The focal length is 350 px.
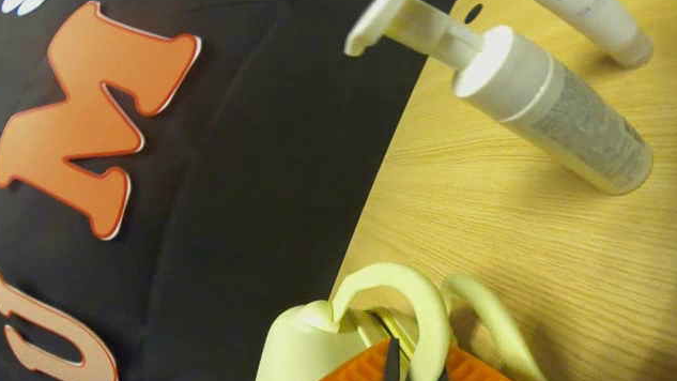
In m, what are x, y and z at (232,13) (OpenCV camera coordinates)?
(-0.206, -0.352, 0.516)

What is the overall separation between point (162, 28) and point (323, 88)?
329 mm

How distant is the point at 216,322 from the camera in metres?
0.545

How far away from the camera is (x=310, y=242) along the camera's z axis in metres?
0.602

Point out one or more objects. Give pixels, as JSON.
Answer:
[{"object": "flat nozzle", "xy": [553, 111]}, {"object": "small pale-yellow hard-shell suitcase", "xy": [301, 348]}]

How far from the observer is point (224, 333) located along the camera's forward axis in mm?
549

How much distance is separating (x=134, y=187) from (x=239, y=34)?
1.094ft

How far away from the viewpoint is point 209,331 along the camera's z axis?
53.9 centimetres

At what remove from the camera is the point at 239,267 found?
1.835 ft

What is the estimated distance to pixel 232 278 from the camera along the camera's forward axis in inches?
21.88

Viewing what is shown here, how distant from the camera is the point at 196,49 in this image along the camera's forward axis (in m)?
0.501

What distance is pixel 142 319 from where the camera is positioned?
0.492 meters

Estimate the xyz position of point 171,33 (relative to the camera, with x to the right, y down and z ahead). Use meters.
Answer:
(-0.301, -0.298, 0.479)

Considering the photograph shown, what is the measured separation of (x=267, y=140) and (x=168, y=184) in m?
0.186

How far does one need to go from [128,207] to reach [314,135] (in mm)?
349
